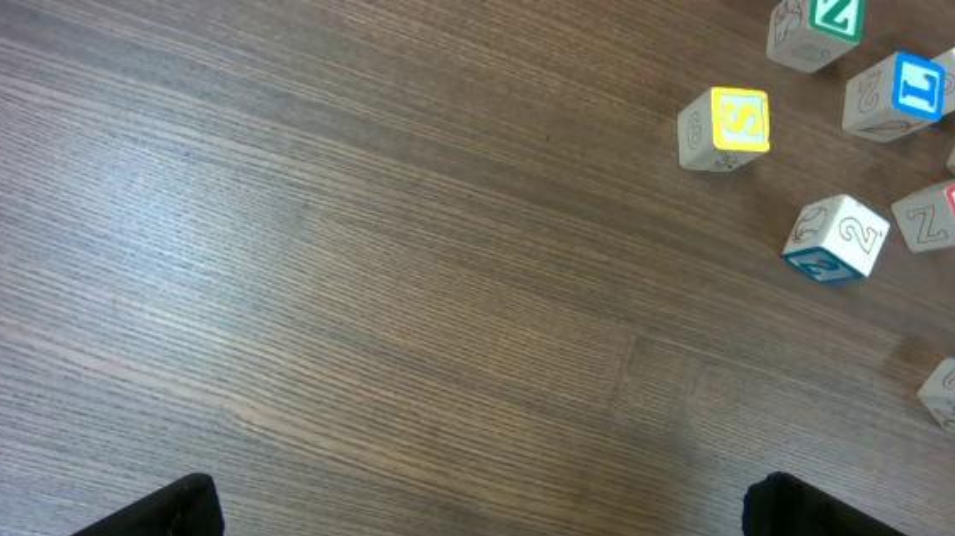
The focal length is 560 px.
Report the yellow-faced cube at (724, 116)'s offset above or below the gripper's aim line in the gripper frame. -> It's 4.0 centimetres up.
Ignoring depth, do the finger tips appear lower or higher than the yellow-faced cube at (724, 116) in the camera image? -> The finger tips are lower in the camera image.
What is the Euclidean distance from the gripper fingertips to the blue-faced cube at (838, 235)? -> I'd put it at 24.2 centimetres.
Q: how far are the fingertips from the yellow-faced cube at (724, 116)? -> Distance is 22.5 centimetres.
